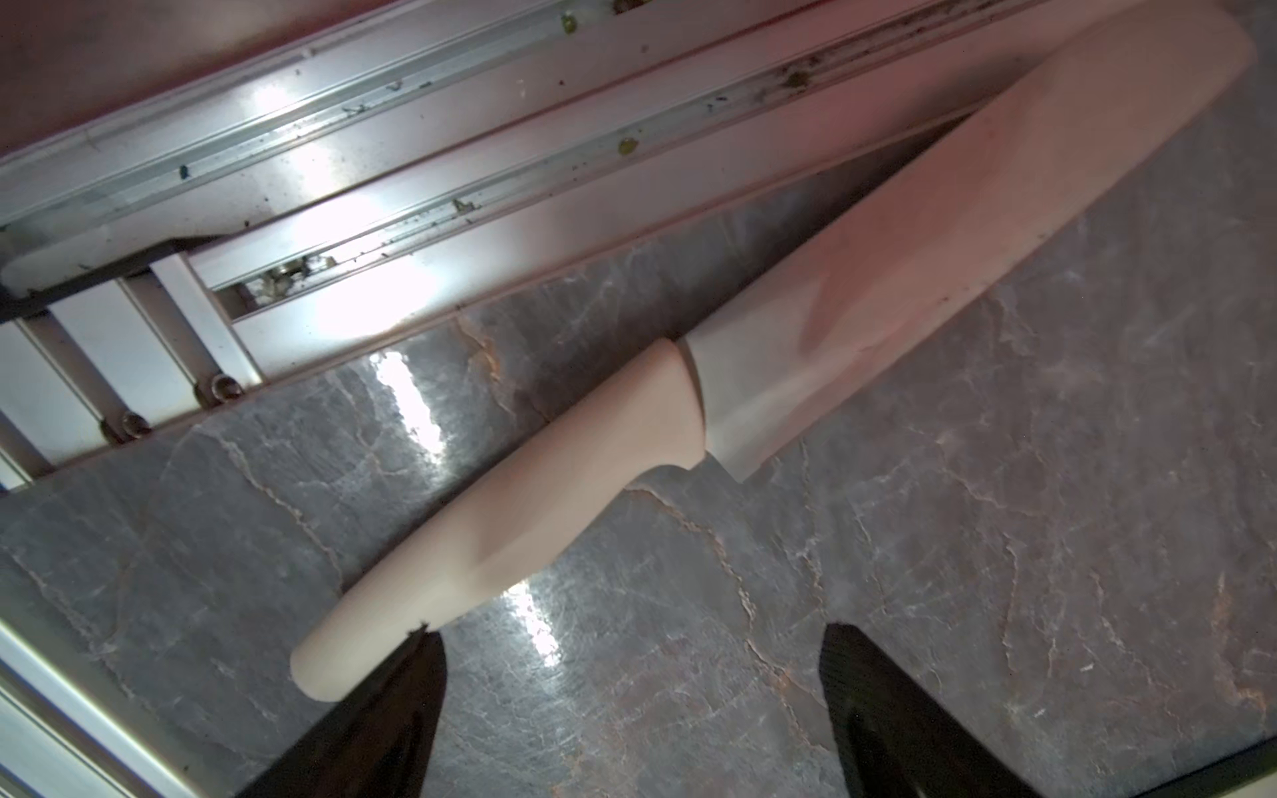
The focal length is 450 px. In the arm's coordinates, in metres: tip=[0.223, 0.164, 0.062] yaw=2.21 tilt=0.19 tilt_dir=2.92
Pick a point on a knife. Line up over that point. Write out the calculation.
Knife: pixel (761, 345)
Spot straight below the gripper: (611, 507)
Gap right in the image ~ 0.040 m
Gap up in the image ~ 0.052 m
Image right, in the arm's axes = (cos(yaw), sin(yaw)) = (cos(2.21), sin(2.21)) = (-0.597, 0.803)
Image up, in the arm's axes = (-sin(yaw), cos(yaw)) = (-0.803, -0.597)
Move = gap right * image right + gap up * image up = 0.040 * (-0.597, 0.803) + 0.052 * (-0.803, -0.597) = (-0.066, 0.001) m
Goal = tip + move = (0.223, 0.164) + (-0.066, 0.001) = (0.157, 0.165) m
Length of the move = sqrt((-0.066)**2 + 0.001**2) = 0.066 m
Already lined up (within 0.02 m)? 0.066 >= 0.02, so no
